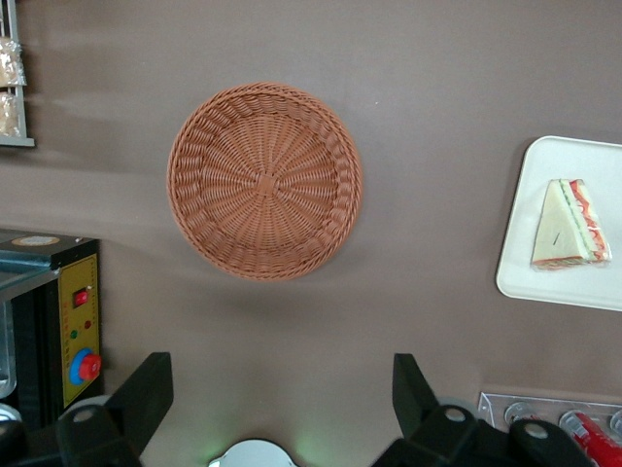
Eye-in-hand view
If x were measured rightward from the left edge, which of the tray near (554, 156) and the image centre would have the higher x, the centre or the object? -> the object
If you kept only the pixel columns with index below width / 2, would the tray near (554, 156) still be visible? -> no
